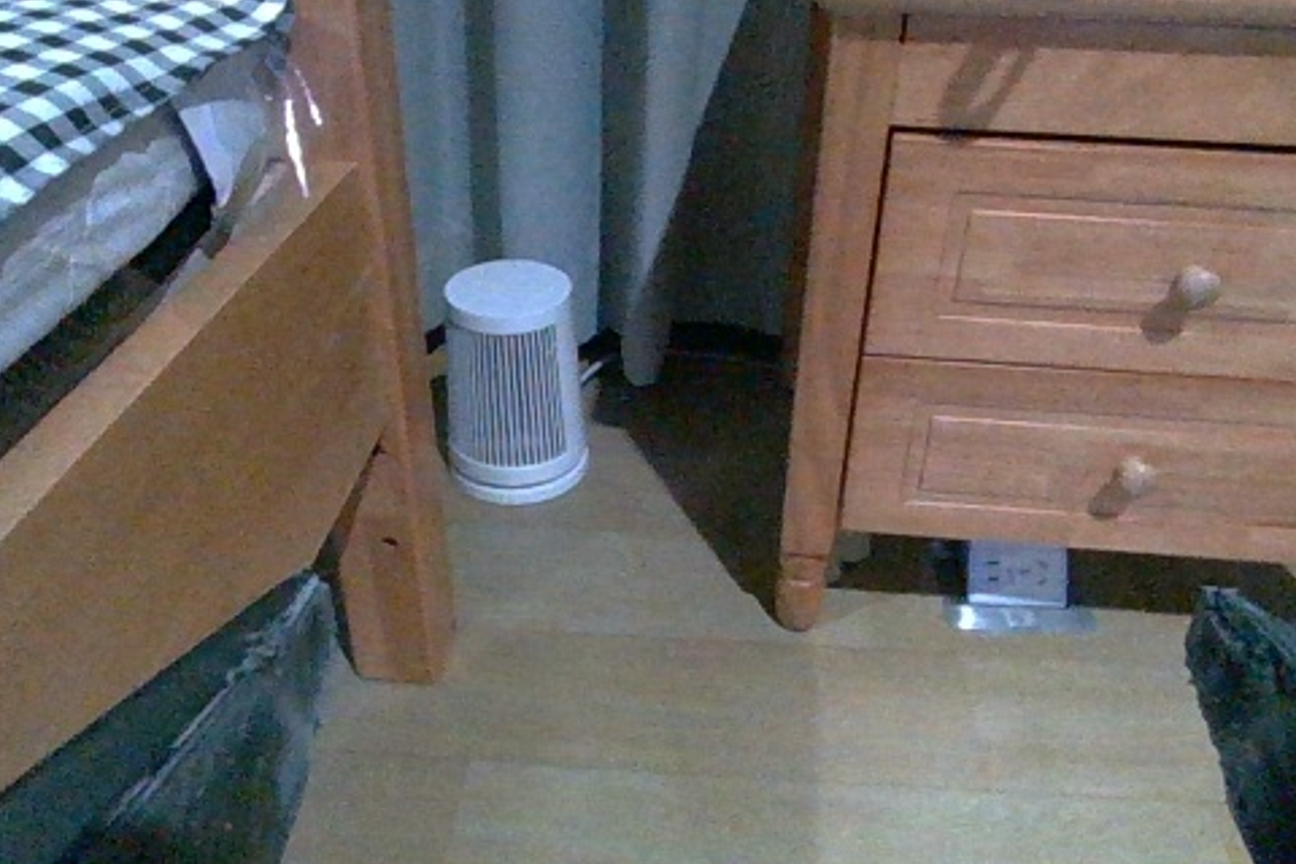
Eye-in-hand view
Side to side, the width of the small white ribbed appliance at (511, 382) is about 0.118 meters.
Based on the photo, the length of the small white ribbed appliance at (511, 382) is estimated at 0.219 meters.
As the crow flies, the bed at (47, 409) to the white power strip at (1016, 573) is 0.738 meters.
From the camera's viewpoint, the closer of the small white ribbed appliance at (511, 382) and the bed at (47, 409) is the bed.
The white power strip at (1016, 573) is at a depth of 0.880 meters.
